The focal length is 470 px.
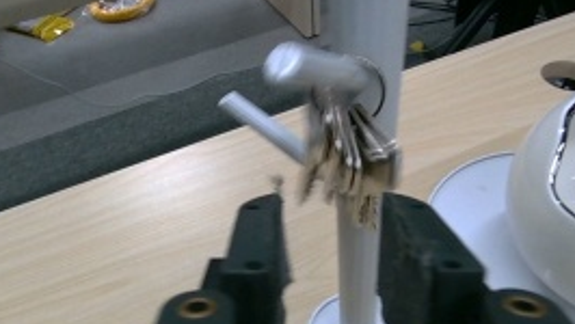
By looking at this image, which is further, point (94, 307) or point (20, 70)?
point (20, 70)

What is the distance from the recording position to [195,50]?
5.213 feet

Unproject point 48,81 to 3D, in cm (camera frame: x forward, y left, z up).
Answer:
(153.1, 76.4, 25.7)

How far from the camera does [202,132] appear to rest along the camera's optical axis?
4.262ft

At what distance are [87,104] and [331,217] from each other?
1276 millimetres

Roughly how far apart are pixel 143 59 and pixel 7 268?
1346 mm

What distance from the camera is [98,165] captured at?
1239 mm

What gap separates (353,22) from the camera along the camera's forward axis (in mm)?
116

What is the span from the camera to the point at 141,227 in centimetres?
34.0

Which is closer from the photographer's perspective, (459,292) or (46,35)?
(459,292)

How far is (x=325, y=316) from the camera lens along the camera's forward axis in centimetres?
26.4

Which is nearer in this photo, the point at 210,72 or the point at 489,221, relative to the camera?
the point at 489,221

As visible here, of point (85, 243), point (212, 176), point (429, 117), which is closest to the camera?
point (85, 243)

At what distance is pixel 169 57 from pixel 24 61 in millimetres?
505

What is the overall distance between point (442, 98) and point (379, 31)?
0.326 metres

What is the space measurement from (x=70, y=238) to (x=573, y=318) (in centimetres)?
33.0

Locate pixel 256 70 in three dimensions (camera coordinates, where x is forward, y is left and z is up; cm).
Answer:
(148.6, 9.7, 28.2)

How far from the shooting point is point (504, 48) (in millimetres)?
471

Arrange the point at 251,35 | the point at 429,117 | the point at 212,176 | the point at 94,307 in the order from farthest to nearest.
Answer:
the point at 251,35, the point at 429,117, the point at 212,176, the point at 94,307

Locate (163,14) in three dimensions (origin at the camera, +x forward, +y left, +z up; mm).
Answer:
(1785, 459, 544)

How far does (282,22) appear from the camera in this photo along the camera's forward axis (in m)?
1.676

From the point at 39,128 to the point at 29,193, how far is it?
256 mm

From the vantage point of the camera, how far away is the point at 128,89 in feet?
4.793
